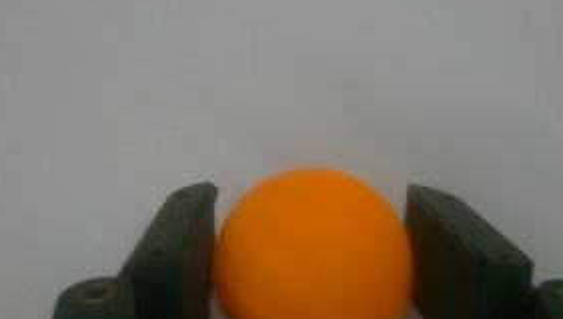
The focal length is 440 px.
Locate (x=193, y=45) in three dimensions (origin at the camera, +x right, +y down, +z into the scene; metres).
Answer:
(-0.032, -0.041, 0.159)

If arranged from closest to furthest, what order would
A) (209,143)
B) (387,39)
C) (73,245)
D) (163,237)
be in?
(163,237), (73,245), (209,143), (387,39)

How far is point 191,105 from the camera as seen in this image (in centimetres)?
14.4

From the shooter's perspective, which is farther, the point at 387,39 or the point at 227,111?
the point at 387,39

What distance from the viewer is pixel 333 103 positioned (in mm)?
146

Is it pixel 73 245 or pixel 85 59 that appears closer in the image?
pixel 73 245

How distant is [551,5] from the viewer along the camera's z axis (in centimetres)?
17.7

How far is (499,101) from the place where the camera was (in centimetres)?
14.8

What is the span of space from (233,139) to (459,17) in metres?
0.102

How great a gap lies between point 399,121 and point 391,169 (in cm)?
1.9

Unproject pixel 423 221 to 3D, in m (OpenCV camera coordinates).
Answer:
(0.028, 0.012, 0.085)

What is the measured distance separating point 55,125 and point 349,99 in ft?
0.315

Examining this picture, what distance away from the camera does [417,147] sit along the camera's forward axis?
13.7cm

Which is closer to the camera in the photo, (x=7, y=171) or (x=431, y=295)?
(x=431, y=295)

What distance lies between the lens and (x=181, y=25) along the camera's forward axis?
165 mm

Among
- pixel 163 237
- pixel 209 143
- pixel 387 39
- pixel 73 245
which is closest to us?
pixel 163 237

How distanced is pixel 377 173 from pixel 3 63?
13.4cm

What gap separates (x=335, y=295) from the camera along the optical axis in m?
0.073

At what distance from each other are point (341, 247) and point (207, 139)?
73 millimetres

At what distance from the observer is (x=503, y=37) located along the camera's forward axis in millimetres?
166

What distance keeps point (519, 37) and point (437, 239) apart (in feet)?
0.398

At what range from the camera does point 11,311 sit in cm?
10.5

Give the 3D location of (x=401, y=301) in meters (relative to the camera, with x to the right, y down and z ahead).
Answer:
(0.022, 0.026, 0.079)
